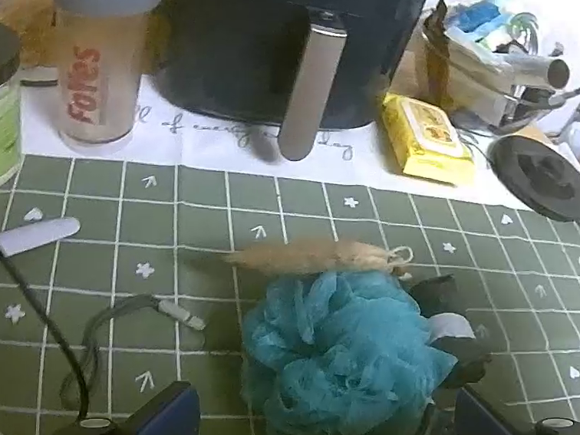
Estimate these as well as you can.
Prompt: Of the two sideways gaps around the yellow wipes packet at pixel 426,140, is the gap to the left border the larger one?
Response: yes

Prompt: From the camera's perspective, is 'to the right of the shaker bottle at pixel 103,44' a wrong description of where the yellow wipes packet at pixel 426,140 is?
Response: no

